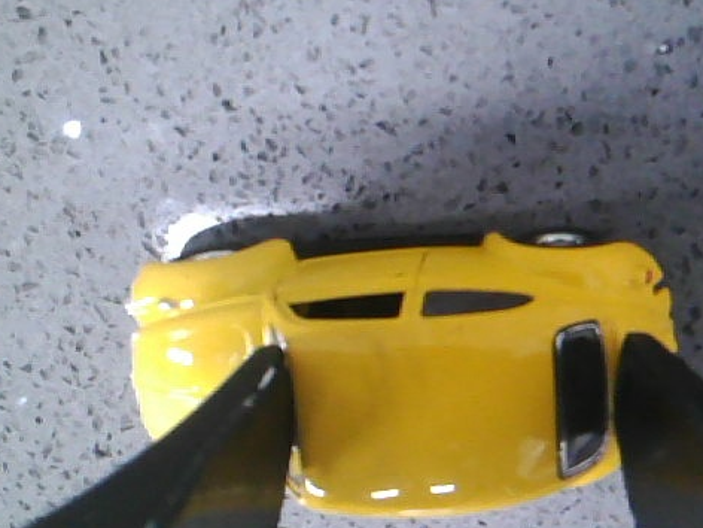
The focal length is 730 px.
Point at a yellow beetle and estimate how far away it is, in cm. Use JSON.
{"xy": [453, 369], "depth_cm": 11.6}
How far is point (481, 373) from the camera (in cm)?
11.6
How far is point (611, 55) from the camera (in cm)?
14.2
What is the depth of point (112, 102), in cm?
15.0
